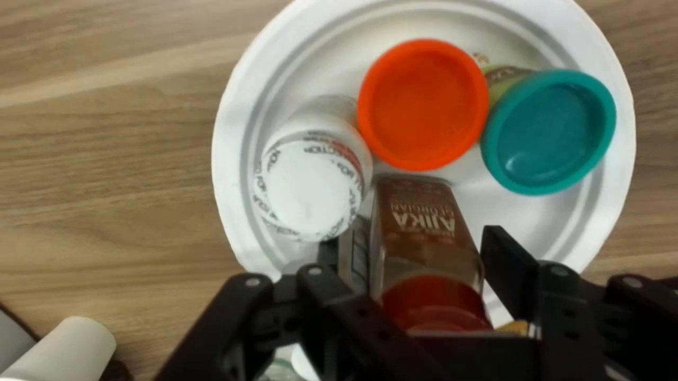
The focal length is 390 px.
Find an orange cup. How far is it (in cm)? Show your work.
Location: (422, 99)
Edges: (423, 39), (423, 170)
Span in pixels = 170 - 39 = 131 px
True span ~ 5.1 cm
Depth = focal length * true span / span in pixels = 390 * 5.1 / 131 = 15.2 cm
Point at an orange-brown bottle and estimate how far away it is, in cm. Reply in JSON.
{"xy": [427, 266], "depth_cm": 14.7}
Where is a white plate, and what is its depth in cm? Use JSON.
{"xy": [309, 57], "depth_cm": 18.6}
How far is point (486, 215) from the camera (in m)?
0.23
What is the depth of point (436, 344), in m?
0.09
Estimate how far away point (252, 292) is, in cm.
10.8
